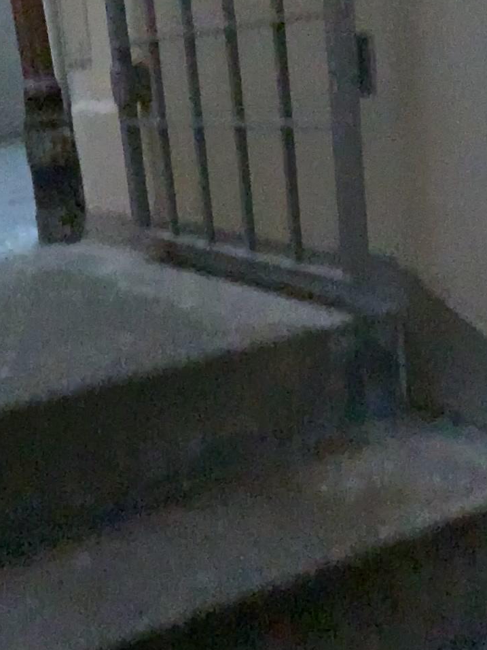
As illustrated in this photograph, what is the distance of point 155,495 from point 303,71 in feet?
2.42

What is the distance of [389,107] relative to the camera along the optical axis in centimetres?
154

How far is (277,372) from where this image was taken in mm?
1523

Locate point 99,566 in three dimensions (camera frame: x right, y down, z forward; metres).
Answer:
(-0.16, 0.27, 1.19)

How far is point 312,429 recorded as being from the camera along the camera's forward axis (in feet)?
5.08

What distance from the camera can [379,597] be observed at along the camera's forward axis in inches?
49.5

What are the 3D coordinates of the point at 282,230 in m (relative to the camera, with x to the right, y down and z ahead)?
(0.07, -0.16, 1.88)

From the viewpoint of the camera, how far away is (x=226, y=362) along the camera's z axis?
1473 mm

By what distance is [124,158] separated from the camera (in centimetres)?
235

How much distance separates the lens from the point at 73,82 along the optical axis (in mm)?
2417

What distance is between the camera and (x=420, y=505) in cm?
129

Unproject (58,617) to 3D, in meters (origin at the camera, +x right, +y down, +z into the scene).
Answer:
(-0.19, 0.30, 1.09)

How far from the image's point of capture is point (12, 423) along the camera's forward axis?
1338mm
